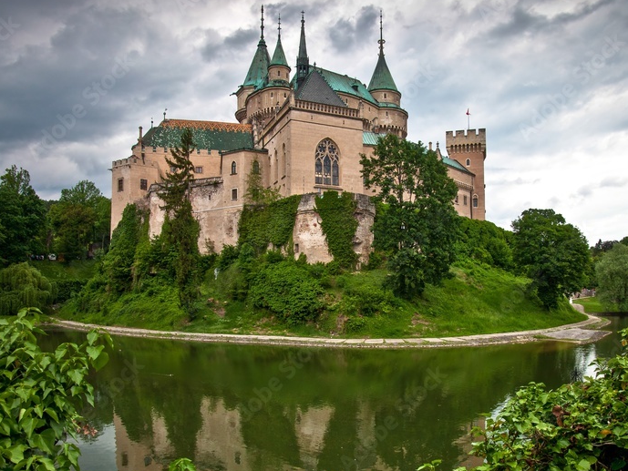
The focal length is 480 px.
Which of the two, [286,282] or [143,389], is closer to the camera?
[143,389]

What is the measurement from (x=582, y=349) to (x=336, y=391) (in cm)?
1658

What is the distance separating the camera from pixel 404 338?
2793 cm

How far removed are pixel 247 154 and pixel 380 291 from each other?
701 inches

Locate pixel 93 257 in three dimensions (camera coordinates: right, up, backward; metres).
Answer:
(-27.53, -2.71, -60.89)

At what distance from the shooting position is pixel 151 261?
40.5 meters

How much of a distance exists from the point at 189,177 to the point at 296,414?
27.1 meters

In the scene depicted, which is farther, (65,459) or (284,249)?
(284,249)

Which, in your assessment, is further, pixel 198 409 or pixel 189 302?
pixel 189 302

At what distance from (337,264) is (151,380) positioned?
58.4 feet

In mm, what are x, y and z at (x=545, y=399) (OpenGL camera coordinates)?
(2363, -1671, -4891)

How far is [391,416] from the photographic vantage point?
13.4m

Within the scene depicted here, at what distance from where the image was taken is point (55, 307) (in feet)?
146

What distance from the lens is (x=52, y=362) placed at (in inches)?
141

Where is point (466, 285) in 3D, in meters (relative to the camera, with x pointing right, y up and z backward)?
(11.42, -3.74, -36.06)

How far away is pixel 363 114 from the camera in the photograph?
5148cm

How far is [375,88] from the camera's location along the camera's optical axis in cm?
5490

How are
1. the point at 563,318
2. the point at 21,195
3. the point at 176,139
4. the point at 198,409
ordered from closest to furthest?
the point at 198,409 < the point at 563,318 < the point at 176,139 < the point at 21,195

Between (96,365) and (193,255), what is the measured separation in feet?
116

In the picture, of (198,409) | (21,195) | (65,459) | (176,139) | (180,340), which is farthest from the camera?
(21,195)

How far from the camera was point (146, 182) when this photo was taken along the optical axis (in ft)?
155

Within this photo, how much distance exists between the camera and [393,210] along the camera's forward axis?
105 ft

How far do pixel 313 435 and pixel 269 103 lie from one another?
132 ft
